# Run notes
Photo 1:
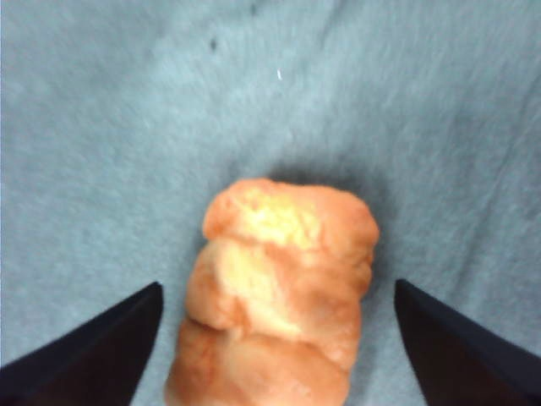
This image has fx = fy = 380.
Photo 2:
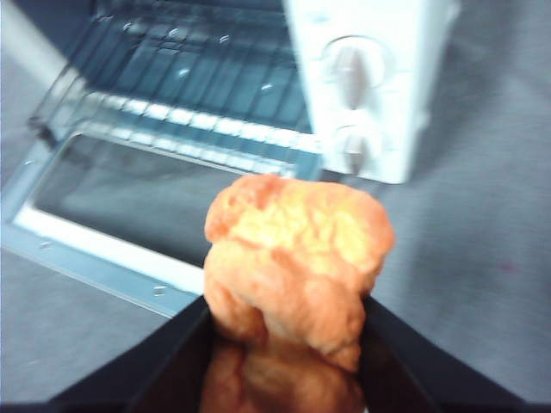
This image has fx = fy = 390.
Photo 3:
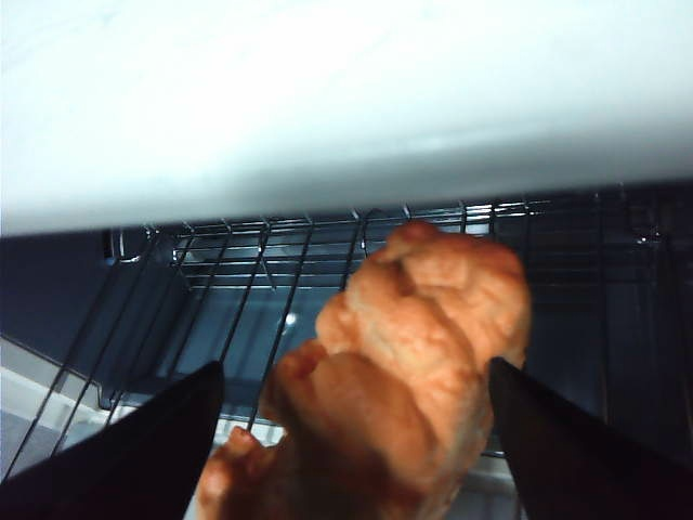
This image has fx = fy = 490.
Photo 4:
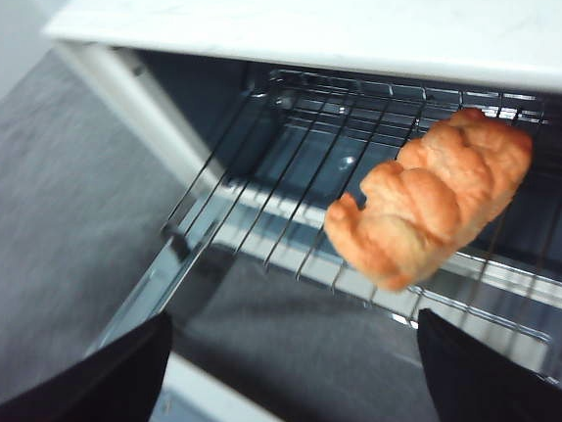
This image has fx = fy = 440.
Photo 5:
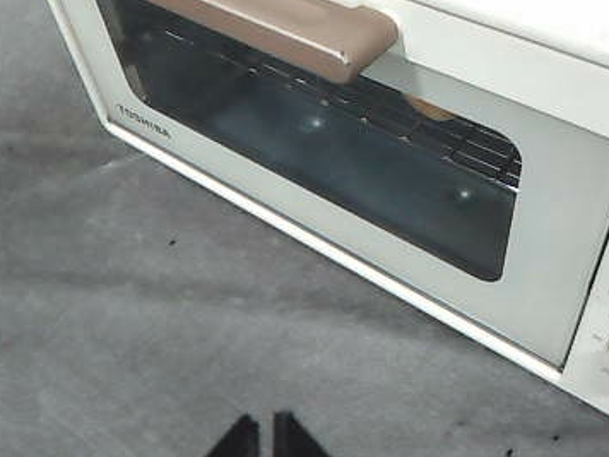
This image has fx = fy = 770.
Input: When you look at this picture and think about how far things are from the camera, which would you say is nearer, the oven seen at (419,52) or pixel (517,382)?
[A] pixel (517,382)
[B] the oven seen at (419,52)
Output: [B]
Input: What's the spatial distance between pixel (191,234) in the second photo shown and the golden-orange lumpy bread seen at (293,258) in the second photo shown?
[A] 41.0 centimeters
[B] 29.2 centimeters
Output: [B]
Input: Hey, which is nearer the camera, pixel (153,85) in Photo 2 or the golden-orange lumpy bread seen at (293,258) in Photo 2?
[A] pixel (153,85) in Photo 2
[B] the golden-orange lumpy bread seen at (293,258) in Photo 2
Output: [B]
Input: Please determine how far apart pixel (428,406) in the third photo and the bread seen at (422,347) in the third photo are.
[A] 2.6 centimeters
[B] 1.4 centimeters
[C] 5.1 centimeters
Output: [B]
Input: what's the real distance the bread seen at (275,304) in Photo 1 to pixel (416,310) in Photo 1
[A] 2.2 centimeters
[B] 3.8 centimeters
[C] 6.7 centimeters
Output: [B]
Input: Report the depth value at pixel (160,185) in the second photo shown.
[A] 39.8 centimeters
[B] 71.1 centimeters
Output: [A]
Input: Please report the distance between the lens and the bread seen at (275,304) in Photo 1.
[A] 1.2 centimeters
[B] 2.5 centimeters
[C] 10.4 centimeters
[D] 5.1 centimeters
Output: [C]
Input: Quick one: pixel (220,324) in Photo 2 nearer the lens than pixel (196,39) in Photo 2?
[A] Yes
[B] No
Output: [A]
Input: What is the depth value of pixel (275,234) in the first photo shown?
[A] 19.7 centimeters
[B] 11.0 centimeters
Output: [B]
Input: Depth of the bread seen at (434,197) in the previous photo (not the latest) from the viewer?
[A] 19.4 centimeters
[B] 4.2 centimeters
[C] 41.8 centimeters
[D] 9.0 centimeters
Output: [A]
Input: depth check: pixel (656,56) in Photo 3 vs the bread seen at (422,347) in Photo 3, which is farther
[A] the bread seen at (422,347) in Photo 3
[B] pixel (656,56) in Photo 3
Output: [A]
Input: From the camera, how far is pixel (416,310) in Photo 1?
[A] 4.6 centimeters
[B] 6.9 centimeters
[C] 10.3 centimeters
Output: [C]
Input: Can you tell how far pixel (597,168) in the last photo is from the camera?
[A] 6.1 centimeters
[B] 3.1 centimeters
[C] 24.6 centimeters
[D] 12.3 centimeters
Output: [C]
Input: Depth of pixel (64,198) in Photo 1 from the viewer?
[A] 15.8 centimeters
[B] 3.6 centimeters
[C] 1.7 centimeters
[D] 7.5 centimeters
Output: [A]
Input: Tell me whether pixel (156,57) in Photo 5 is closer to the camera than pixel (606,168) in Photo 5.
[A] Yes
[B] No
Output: [B]
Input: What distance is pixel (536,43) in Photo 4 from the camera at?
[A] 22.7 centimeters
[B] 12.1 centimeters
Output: [B]
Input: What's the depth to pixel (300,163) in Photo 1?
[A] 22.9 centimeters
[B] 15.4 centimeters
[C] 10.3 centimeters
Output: [B]
